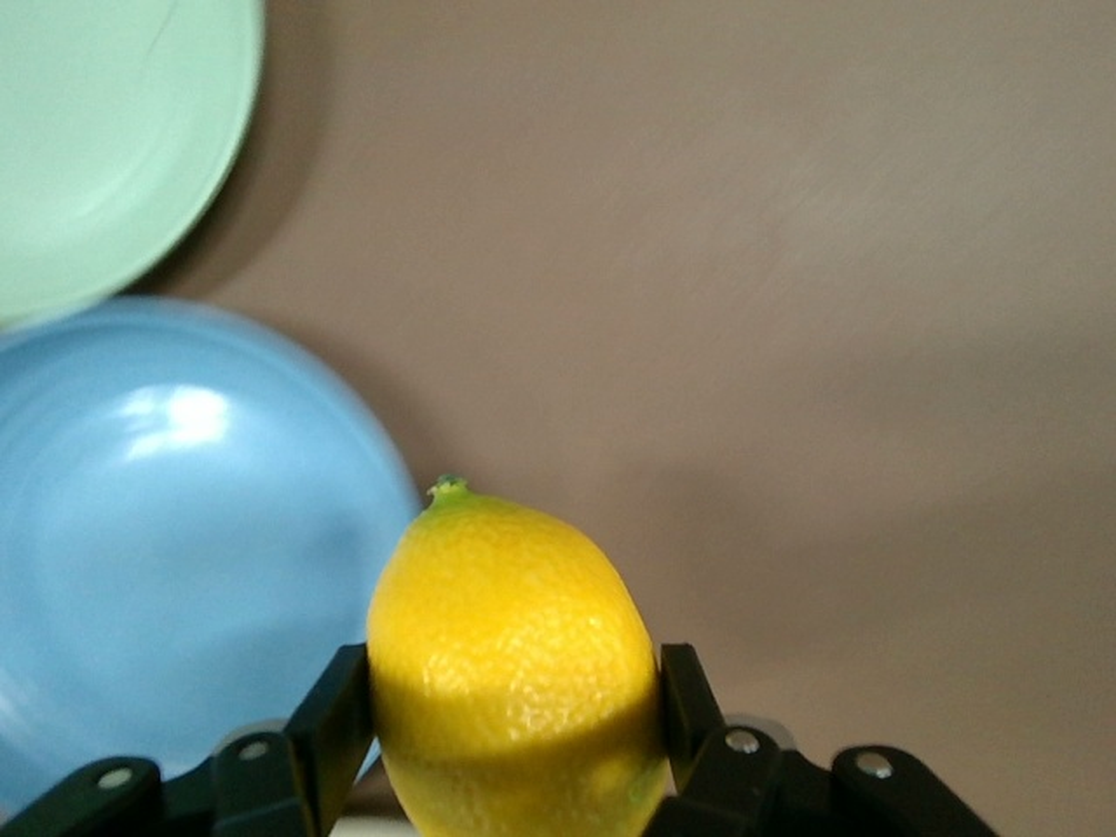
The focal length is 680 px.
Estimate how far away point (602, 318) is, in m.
0.25
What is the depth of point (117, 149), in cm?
24.8
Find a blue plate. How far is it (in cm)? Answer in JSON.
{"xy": [206, 501], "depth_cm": 25.9}
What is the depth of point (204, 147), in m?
0.24
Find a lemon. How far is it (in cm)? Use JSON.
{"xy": [513, 653], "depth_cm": 12.8}
